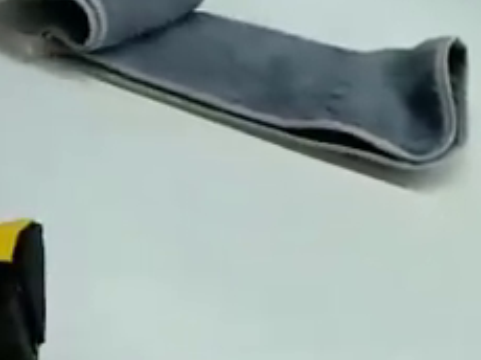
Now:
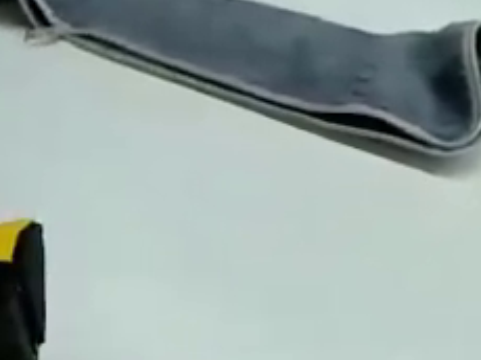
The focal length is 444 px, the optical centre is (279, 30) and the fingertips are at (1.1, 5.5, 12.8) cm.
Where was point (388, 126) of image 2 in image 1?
[359, 141]
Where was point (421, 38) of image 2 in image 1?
[397, 55]
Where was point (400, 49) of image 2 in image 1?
[376, 66]
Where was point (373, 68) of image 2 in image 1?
[347, 84]
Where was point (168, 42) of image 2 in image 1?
[150, 62]
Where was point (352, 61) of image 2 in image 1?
[327, 79]
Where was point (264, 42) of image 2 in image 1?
[243, 61]
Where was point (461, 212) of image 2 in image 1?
[437, 224]
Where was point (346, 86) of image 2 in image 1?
[320, 103]
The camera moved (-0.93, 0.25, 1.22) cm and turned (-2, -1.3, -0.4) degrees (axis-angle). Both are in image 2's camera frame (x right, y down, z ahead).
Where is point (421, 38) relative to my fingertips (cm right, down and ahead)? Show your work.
Same point in image 1: (397, 55)
Lens distortion: too large to triangulate
Depth by eye ≈ 35.9 cm
Right of the camera ≈ 11.9 cm
Down from the camera ≈ 0.7 cm
From the fingertips = (right, down, depth) - fingertips = (11.9, 0.7, 35.9) - (1.1, 5.5, 12.8) = (10.8, -4.8, 23.1) cm
Between the fingers? no
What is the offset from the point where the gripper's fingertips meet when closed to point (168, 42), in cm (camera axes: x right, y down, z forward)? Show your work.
Same point in image 1: (150, 62)
Lens distortion: small
Without the rotation = (150, 62) rotated by (2, 1.3, 0.4) degrees = (161, 45)
Parallax in x = 161 - 168 = -7 px, too small to triangulate
Depth by eye ≈ 35.7 cm
Right of the camera ≈ -9.1 cm
Down from the camera ≈ 1.0 cm
From the fingertips = (right, down, depth) - fingertips = (-9.1, 1.0, 35.7) - (1.1, 5.5, 12.8) = (-10.2, -4.5, 22.9) cm
Between the fingers? no
